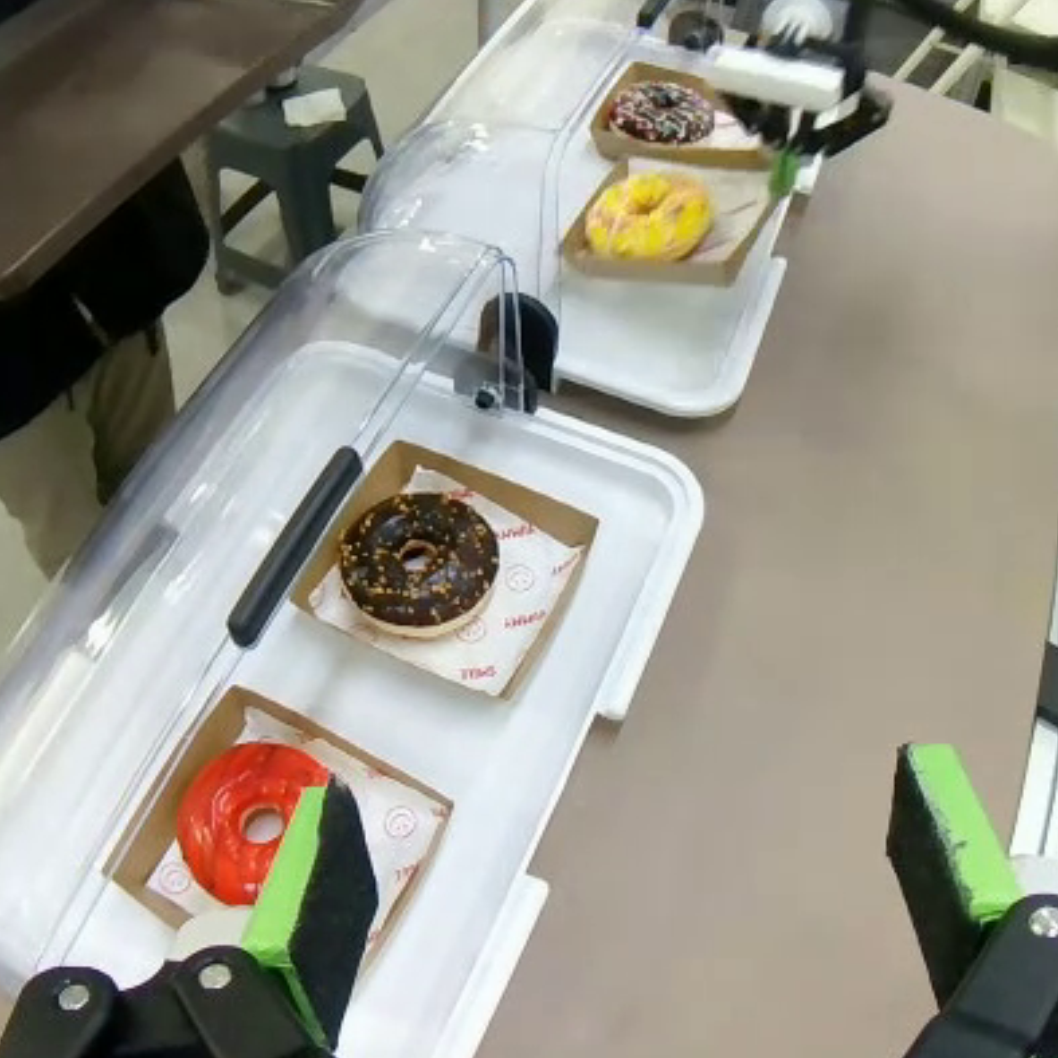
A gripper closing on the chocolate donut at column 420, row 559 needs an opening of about 9.3 centimetres.
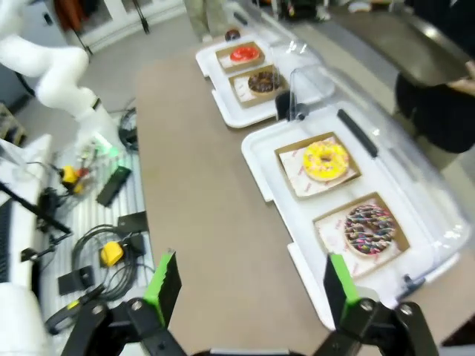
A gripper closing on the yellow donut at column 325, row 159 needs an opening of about 9.2 centimetres.
